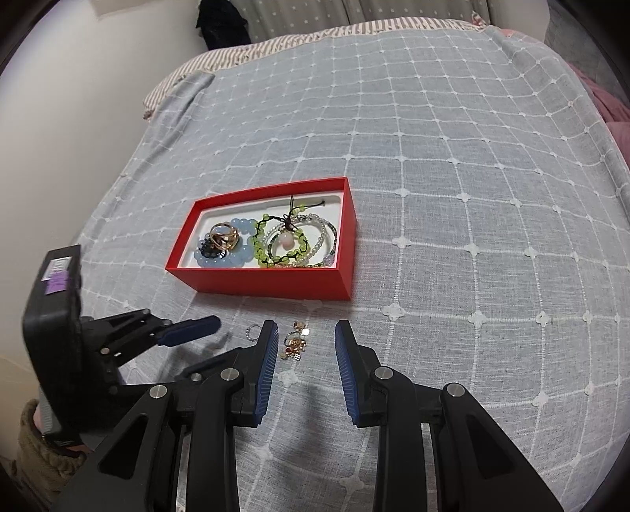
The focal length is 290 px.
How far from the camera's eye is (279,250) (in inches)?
7.91

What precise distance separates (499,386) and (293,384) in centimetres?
16.1

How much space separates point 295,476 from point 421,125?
46.7cm

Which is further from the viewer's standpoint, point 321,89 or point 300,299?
point 321,89

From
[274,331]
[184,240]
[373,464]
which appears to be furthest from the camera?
[184,240]

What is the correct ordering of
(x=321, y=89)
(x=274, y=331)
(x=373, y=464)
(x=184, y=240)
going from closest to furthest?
(x=274, y=331) < (x=373, y=464) < (x=184, y=240) < (x=321, y=89)

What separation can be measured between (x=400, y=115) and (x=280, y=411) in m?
0.457

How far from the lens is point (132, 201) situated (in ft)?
1.610

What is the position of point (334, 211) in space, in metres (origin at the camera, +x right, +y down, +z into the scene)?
(0.023, -0.047, 0.207)

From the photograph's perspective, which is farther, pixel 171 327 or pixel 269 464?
pixel 171 327

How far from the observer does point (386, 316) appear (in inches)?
7.19

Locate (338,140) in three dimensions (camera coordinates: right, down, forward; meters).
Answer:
(0.046, -0.190, 0.333)

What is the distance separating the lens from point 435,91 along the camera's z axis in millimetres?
361

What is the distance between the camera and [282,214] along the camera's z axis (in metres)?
0.226

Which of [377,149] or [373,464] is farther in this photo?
[377,149]

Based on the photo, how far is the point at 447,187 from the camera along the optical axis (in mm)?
234

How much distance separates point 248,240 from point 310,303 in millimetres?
78

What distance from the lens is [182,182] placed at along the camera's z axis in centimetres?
42.4

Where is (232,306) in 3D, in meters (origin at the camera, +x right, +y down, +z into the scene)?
(-0.074, 0.039, 0.233)

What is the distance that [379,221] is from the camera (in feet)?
0.767

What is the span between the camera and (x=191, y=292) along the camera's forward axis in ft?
0.849

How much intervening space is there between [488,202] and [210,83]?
3.075 ft

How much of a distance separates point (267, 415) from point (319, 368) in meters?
0.058
